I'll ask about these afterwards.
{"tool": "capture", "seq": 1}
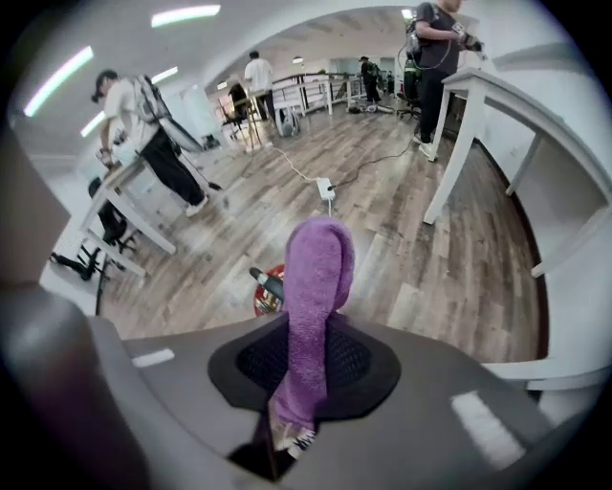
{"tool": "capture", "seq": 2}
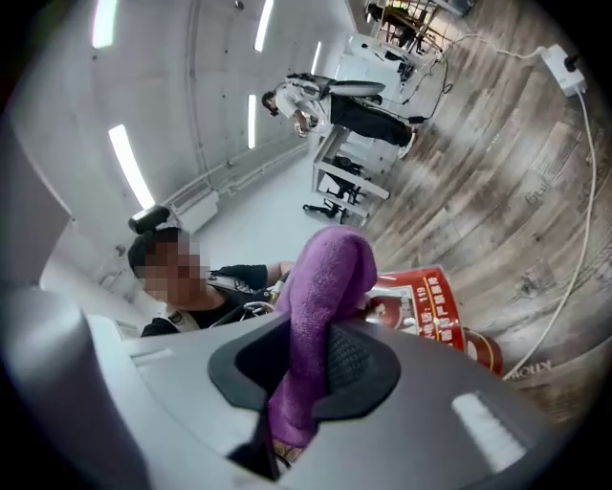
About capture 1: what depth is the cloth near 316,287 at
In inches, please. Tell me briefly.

3.8 inches or so.

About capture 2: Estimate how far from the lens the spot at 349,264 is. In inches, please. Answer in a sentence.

I'd say 3.9 inches.

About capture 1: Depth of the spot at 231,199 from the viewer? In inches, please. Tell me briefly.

Roughly 46.6 inches from the viewpoint.

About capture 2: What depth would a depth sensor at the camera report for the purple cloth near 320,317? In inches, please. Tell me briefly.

3.5 inches, roughly.

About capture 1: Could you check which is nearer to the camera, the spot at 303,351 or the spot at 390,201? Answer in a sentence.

It's the spot at 303,351.

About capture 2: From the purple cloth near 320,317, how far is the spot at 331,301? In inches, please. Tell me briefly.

Somewhere around 0.5 inches.

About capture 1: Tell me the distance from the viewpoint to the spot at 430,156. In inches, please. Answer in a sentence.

I'd estimate 39.6 inches.

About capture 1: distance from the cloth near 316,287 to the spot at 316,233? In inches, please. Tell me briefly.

Estimated: 1.5 inches.

